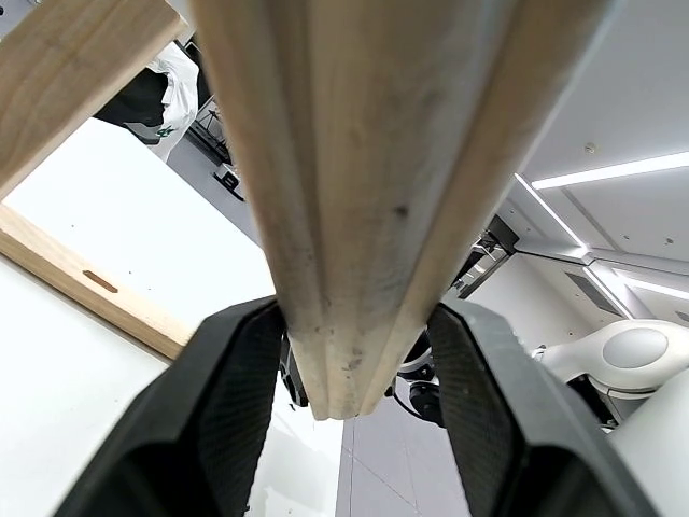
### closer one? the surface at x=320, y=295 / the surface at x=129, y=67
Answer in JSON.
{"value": "surface at x=320, y=295"}

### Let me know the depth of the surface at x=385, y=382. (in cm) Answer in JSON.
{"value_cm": 13.7}

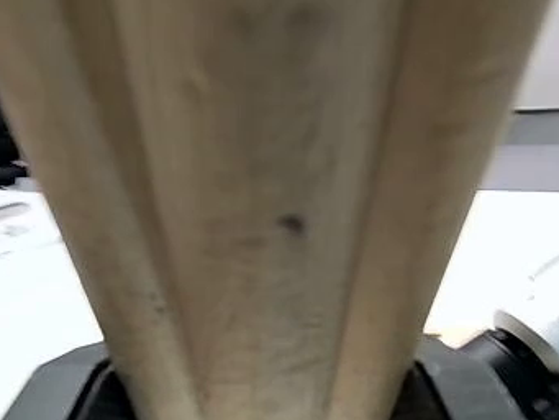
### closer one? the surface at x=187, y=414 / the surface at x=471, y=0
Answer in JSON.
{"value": "surface at x=471, y=0"}

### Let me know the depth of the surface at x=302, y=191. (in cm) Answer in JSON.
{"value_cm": 5.0}

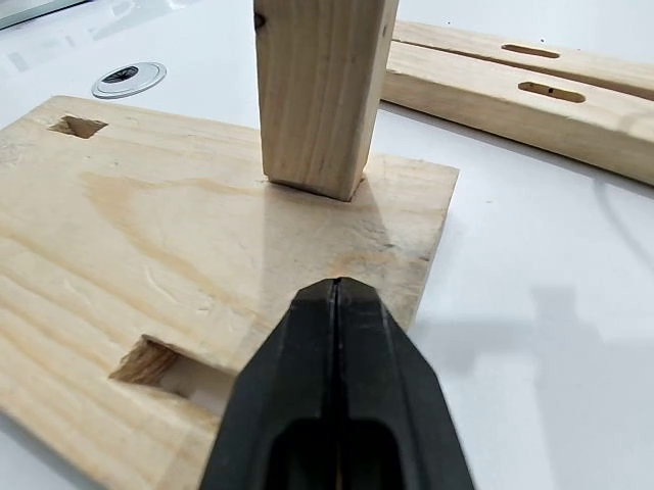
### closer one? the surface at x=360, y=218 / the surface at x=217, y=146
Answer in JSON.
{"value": "surface at x=360, y=218"}

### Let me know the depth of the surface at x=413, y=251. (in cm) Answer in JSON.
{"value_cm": 10.6}

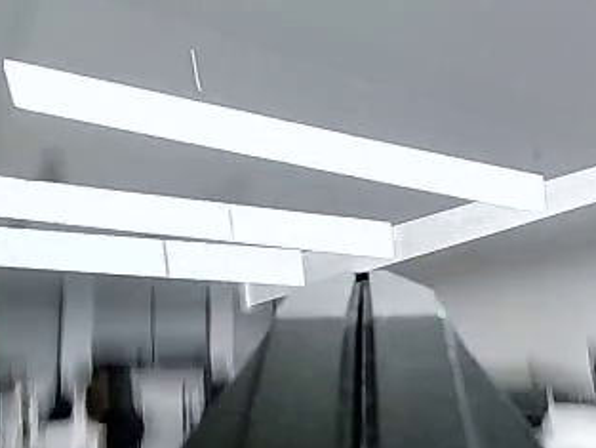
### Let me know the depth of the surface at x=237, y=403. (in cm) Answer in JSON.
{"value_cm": 6.6}

